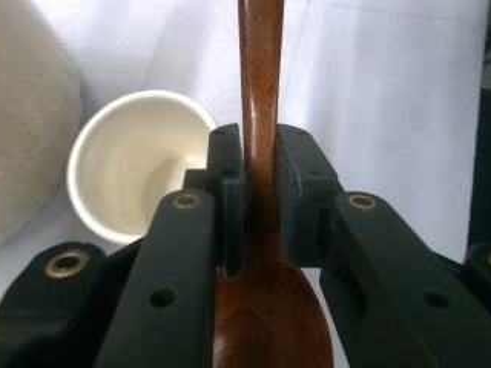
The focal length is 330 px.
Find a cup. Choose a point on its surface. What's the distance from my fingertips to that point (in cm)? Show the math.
Where the fingertips would meet: pixel (248, 169), depth: about 10.8 cm
Cup: pixel (131, 174), depth: about 16.9 cm
Forward = object depth - fingertip depth = 16.9 - 10.8 = 6.1 cm
Right of the fingertips: about -5.7 cm
Down from the fingertips: about -0.1 cm
Total distance = sqrt(forward^2 + right^2 + down^2) = sqrt(6.1^2 + (-5.7)^2 + (-0.1)^2) = 8.3 cm
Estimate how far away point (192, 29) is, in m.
0.228
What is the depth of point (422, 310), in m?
0.050
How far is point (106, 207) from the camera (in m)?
0.143
